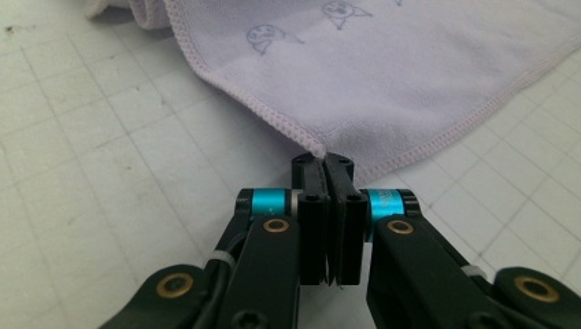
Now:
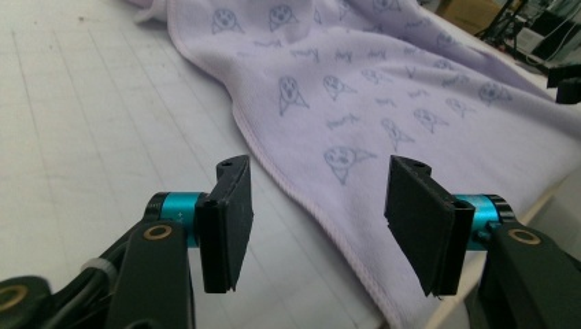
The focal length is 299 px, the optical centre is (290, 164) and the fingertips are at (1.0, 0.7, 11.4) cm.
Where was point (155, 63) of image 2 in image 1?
[126, 88]
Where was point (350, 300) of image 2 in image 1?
out of view
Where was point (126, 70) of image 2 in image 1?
[85, 112]
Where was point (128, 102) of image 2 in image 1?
[93, 175]
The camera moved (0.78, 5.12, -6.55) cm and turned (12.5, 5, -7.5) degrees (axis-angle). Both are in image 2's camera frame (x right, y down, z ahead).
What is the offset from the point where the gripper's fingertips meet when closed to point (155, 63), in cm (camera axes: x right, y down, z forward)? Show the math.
In image 1: (126, 88)
Lens distortion: small
With the camera's turn undone = (126, 88) rotated by (-12.5, -5, 7.5) degrees = (105, 130)
Disparity in y = 130 - 63 = 67 px
Pixels from centre = 130 - 164 = -34 px
Depth = (focal length * move down - pixels from centre * move ahead) / disparity = (299 * 5.12 - (-34) * (-6.55)) / 67 = (1530.88 - 222.7) / 67 = 1308.18 / 67 = 19.5 cm
Right of the camera ~ -9.0 cm
Down from the camera ~ -6.7 cm
From the fingertips = (right, down, depth) - fingertips = (-9.0, -6.7, 19.5) - (1.0, 0.7, 11.4) = (-10.0, -7.4, 8.1) cm
Between the fingers? no
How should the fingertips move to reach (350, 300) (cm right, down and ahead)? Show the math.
In image 1: out of view, so can't triangulate
Depth by eye ~ 12.0 cm
Right of the camera = (x - centre x) * depth / focal length = (350 - 290) * 12.0 / 299 = 2.4 cm
Down from the camera = (y - centre y) * depth / focal length = (300 - 164) * 12.0 / 299 = 5.5 cm
From the fingertips = (right, down, depth) - fingertips = (2.4, 5.5, 12.0) - (1.0, 0.7, 11.4) = (1.4, 4.8, 0.6) cm
Between the fingers? no
